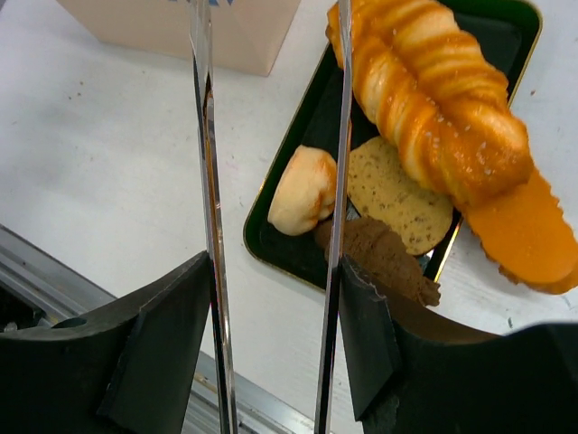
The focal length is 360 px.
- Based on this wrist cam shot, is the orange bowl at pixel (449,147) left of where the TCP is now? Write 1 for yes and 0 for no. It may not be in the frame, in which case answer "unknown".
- unknown
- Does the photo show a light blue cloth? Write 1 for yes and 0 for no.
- 0
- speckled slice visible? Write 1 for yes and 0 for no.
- 1
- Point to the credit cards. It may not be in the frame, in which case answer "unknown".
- unknown
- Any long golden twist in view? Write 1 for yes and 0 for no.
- 1
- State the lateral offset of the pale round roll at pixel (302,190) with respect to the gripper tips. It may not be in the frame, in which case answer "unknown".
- 0.016 m to the right
